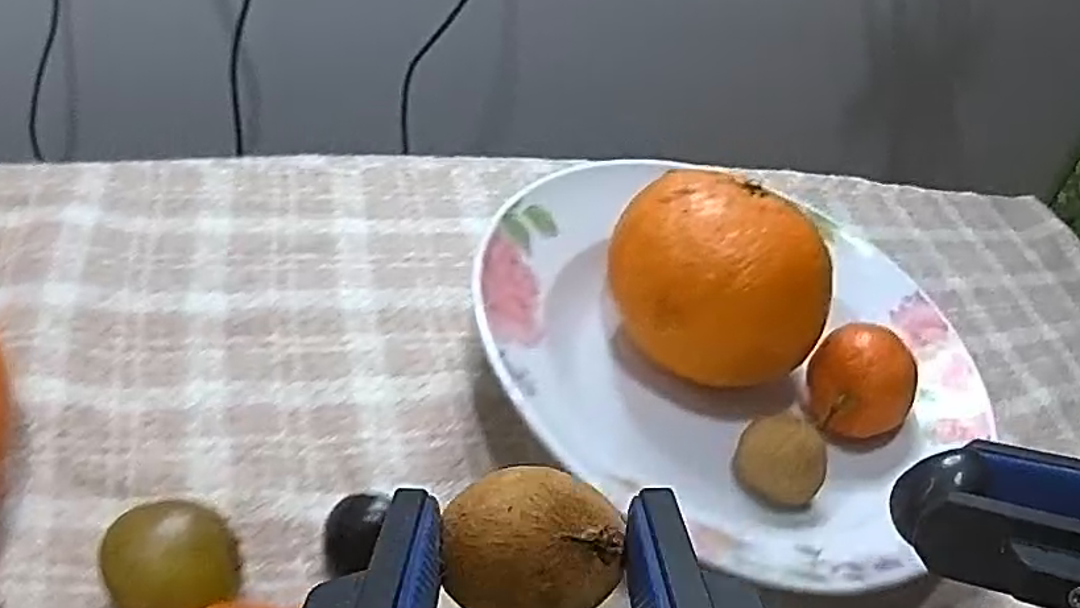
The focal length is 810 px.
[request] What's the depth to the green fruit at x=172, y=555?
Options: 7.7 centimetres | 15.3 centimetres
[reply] 15.3 centimetres
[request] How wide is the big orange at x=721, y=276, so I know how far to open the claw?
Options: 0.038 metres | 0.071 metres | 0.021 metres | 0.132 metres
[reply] 0.071 metres
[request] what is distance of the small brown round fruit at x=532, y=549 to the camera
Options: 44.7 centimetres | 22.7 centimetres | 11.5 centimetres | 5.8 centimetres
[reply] 11.5 centimetres
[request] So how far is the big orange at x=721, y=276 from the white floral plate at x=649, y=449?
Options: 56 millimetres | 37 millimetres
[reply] 56 millimetres
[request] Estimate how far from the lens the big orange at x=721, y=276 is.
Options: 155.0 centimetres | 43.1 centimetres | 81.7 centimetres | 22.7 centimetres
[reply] 22.7 centimetres
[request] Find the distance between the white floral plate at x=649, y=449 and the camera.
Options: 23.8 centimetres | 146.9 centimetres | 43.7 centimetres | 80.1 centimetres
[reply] 23.8 centimetres
